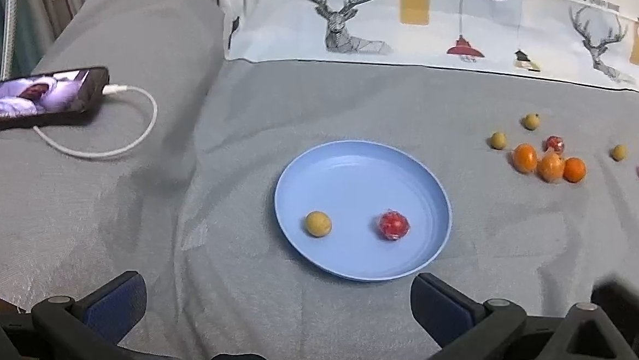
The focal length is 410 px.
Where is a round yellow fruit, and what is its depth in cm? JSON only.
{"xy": [318, 223], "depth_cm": 42.5}
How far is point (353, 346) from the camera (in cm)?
35.6
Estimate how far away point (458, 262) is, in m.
0.41
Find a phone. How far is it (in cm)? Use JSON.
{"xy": [60, 97], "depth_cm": 33.1}
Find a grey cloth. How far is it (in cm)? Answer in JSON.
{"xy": [30, 223], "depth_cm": 26.1}
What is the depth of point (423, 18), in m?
0.73
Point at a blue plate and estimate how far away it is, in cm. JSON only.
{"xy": [352, 181], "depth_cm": 48.9}
